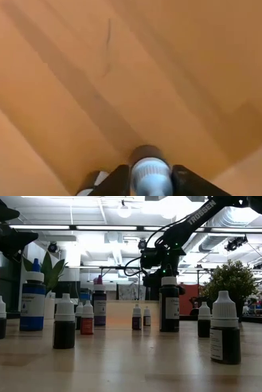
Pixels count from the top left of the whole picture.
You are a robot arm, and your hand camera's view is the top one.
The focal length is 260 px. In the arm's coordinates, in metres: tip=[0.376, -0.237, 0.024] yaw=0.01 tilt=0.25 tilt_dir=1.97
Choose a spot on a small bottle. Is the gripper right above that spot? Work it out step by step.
Small bottle: pixel (149, 180)
Where the gripper would land: (152, 174)
Error right in the image ~ -0.001 m
Error up in the image ~ 0.001 m
Image right, in the arm's axes = (cos(yaw), sin(yaw)) = (cos(0.01), sin(0.01)) = (1.000, 0.010)
Image up, in the arm's axes = (-sin(yaw), cos(yaw)) = (-0.010, 1.000)
Move = error right * image right + error up * image up = -0.001 * (1.000, 0.010) + 0.001 * (-0.010, 1.000) = (-0.001, 0.001) m
New position = tip + move = (0.376, -0.237) + (-0.001, 0.001) = (0.375, -0.236) m
Length of the move = sqrt((-0.001)**2 + 0.001**2) = 0.001 m
Lined up (within 0.02 m)? 0.001 < 0.02, so yes
